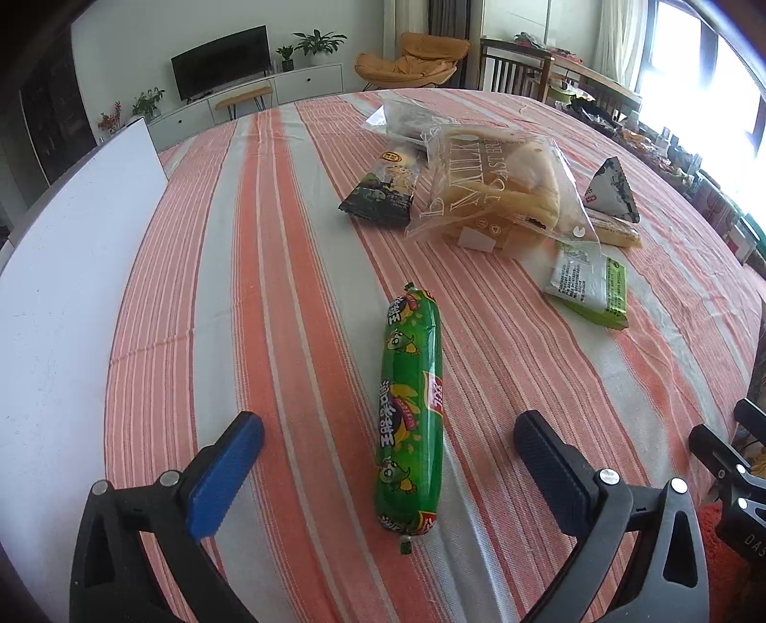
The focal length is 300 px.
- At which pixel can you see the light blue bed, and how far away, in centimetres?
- I don't see any light blue bed in this image.
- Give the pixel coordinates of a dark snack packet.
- column 383, row 189
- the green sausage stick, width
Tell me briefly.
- From the image, the width of the green sausage stick is estimated at 2.1 centimeters.
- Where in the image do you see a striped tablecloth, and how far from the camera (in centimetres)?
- column 268, row 268, 15.9 centimeters
